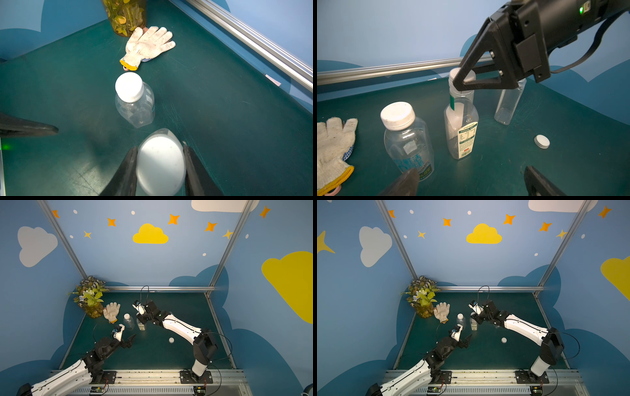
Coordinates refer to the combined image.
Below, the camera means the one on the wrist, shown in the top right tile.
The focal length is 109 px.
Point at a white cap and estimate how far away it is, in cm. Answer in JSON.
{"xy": [398, 115], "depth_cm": 13.3}
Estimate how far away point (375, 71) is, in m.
0.412
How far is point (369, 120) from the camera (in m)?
0.327
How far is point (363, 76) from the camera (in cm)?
39.2
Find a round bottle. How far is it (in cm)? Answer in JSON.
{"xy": [408, 145], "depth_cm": 14.9}
